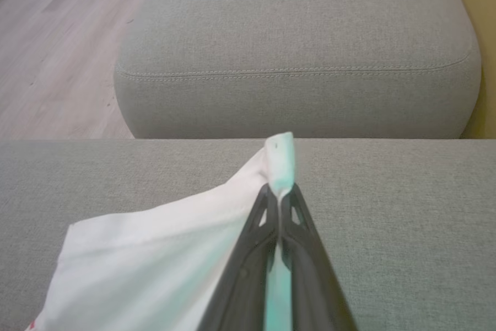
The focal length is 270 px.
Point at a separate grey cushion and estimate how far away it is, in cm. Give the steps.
Pixel: (297, 31)
Edge pixels: (122, 43), (478, 43)
Size in pixels = 478 - 122 = 356 px
Real size ≈ 49.9 cm
Depth = focal length × real size / size in pixels = 270 × 49.9 / 356 = 37.8 cm
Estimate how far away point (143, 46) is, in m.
0.399
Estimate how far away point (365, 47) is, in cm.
35.2
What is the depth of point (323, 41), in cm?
36.1
